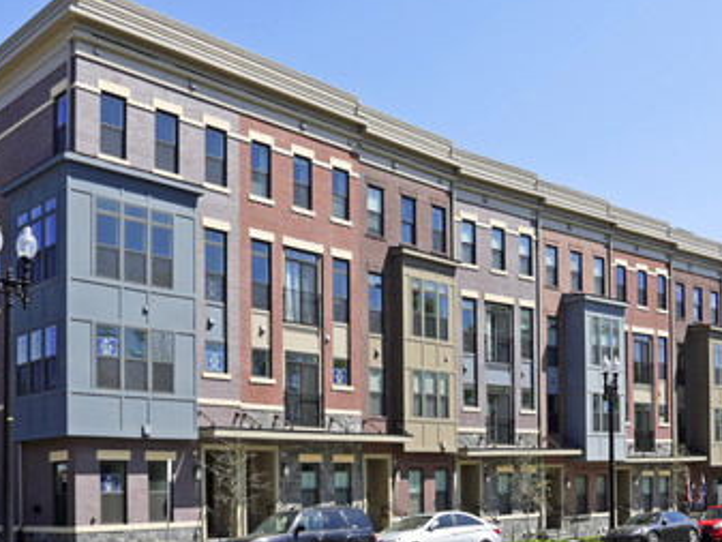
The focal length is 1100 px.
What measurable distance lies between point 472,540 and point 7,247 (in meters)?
16.6

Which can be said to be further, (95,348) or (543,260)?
(543,260)

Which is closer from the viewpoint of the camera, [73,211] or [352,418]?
[73,211]

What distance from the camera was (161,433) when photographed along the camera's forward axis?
104 feet

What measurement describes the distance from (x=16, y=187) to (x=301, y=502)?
45.0 ft

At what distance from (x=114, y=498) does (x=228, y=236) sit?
9.18 metres

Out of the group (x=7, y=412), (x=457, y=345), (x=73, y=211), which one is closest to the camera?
(x=7, y=412)

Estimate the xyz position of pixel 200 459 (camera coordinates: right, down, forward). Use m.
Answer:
(-4.82, 5.66, 33.01)

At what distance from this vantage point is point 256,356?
119 ft

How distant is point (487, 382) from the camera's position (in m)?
47.4

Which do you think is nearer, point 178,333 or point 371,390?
point 178,333

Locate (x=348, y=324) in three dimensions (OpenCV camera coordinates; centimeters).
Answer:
(-47, 195, 4026)

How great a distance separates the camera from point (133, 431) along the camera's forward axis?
3097 cm

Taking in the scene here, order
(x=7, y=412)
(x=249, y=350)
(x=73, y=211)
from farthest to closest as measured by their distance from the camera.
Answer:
(x=249, y=350), (x=73, y=211), (x=7, y=412)

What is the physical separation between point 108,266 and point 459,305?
1897 centimetres

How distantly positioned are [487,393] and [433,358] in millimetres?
5047

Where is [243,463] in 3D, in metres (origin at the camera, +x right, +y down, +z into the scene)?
(-3.50, 5.72, 32.66)

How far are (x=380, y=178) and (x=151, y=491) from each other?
53.6 ft

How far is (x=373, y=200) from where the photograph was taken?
140ft

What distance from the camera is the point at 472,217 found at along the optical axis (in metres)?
47.8

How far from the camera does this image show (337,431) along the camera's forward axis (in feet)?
125

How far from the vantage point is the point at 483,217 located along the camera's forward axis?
48378 millimetres

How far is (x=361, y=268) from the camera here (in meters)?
41.2
